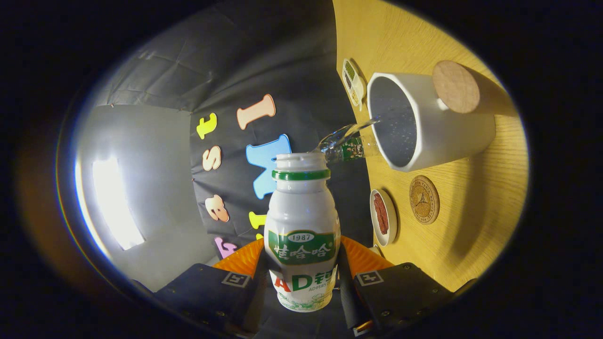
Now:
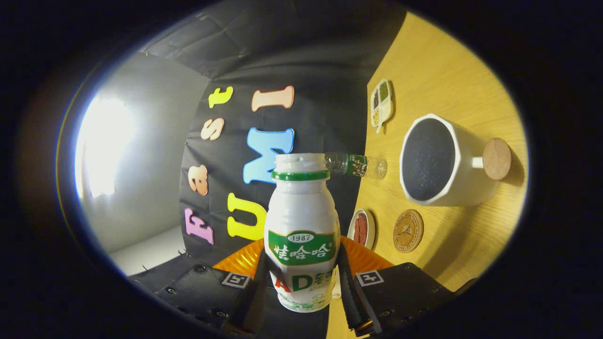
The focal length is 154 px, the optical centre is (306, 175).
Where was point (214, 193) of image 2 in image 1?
[235, 217]
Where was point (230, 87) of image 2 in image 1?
[212, 114]
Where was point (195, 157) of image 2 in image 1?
[206, 189]
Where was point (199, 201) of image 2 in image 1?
[224, 228]
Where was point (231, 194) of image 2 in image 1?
[250, 213]
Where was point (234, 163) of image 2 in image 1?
[243, 183]
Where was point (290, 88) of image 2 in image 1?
[268, 97]
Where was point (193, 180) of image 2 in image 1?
[212, 210]
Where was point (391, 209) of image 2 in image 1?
[401, 181]
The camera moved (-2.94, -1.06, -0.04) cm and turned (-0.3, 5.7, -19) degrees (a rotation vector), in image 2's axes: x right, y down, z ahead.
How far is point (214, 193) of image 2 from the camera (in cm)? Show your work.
In image 1: (235, 217)
Lens distortion: too large to triangulate
Estimated depth ≈ 87.6 cm
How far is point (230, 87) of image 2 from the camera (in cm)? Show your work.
In image 1: (212, 114)
Lens distortion: too large to triangulate
Estimated depth ≈ 89.4 cm
